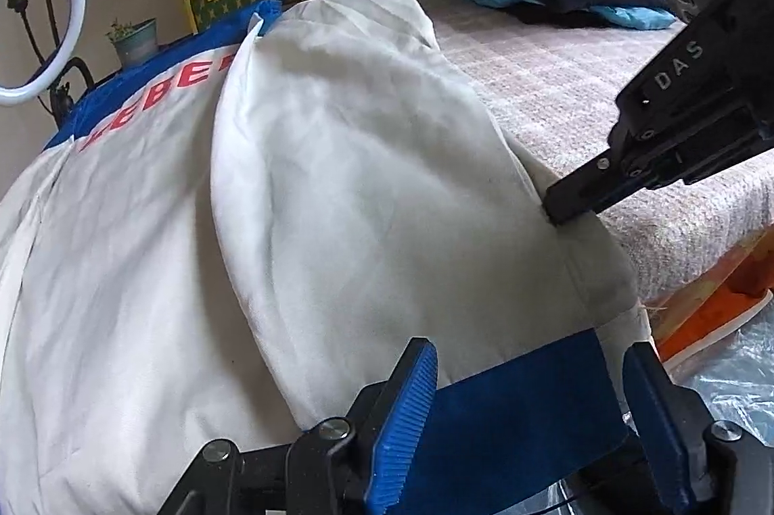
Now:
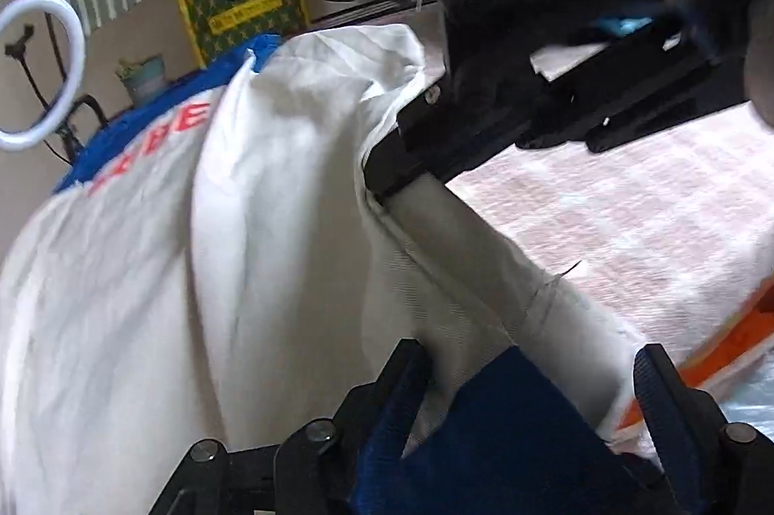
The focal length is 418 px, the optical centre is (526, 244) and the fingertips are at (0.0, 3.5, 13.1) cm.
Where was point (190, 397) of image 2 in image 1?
[201, 327]
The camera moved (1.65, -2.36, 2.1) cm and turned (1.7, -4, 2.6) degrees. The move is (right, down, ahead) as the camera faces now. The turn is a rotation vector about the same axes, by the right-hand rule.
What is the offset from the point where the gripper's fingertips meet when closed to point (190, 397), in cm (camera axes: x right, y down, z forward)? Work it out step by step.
In image 1: (201, 327)
Lens distortion: too large to triangulate
Estimated depth: about 14.1 cm
Right of the camera: about -16.1 cm
Down from the camera: about 7.3 cm
From the fingertips = (right, down, depth) - fingertips = (-16.1, 7.3, 14.1) - (0.0, 3.5, 13.1) = (-16.1, 3.8, 1.0) cm
Is that point where the fingertips would close? no
